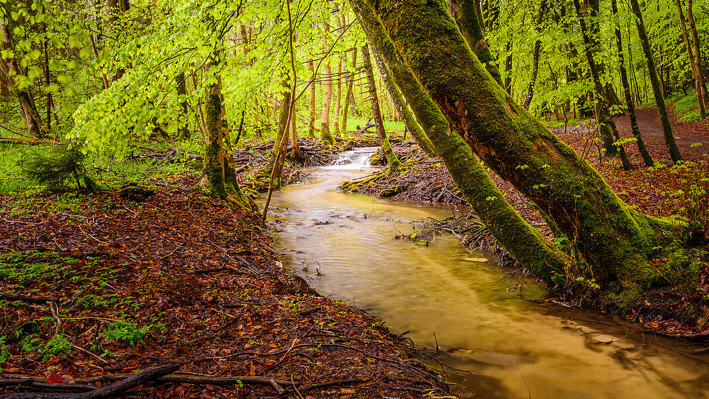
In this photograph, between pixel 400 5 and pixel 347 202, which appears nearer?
pixel 400 5

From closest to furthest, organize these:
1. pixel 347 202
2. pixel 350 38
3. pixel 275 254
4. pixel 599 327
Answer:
pixel 599 327
pixel 275 254
pixel 350 38
pixel 347 202

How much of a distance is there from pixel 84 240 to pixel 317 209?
274 inches

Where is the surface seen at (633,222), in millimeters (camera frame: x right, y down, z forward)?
(3181, 264, 4412)

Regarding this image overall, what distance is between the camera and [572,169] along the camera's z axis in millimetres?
4223

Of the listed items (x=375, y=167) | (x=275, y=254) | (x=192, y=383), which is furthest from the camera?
(x=375, y=167)

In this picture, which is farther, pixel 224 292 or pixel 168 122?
pixel 168 122

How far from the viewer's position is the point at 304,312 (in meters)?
4.06

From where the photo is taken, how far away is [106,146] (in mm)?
5867

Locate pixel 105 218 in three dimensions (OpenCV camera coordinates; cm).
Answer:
(-376, 29, 584)

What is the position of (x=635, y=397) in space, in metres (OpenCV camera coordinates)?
(2.35, 1.66, 3.23)

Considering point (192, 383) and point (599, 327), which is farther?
point (599, 327)

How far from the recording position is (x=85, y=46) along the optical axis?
86.4 inches

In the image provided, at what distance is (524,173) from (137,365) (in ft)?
12.8

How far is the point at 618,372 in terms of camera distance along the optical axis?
11.7 feet

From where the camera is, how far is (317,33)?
8453 mm

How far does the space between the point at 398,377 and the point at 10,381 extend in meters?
2.48

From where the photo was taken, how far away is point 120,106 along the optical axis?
18.9 ft

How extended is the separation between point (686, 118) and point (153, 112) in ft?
82.8

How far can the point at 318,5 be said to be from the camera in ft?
25.2

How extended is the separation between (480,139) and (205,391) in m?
3.34

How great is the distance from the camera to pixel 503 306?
512 cm

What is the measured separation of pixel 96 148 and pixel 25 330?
3.58 metres
